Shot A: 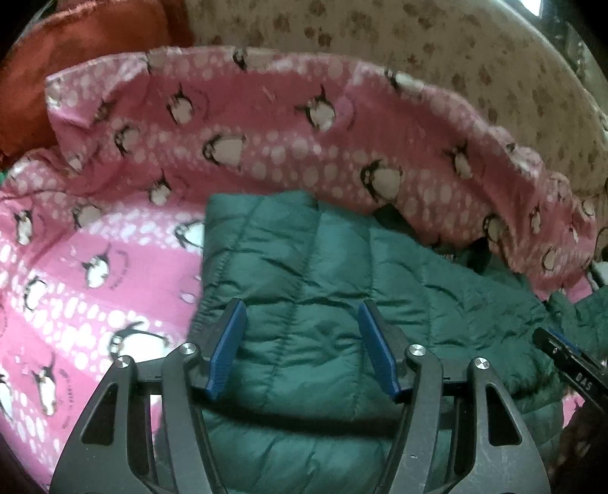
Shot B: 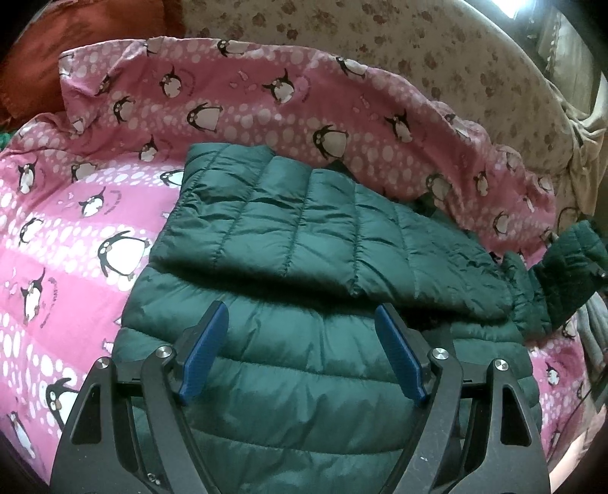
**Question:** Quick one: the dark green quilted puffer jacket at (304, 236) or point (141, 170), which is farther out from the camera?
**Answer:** point (141, 170)

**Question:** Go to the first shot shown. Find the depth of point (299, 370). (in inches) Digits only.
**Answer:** 4

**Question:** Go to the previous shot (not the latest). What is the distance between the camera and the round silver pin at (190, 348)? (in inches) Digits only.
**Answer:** 3

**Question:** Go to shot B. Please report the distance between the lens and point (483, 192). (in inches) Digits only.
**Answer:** 13

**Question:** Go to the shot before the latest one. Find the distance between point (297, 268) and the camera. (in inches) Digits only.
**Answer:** 6

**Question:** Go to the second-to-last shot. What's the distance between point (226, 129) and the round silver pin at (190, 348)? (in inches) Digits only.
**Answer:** 10

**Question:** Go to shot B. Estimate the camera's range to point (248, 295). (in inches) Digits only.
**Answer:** 6

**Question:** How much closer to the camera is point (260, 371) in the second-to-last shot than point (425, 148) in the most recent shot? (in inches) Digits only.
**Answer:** 8

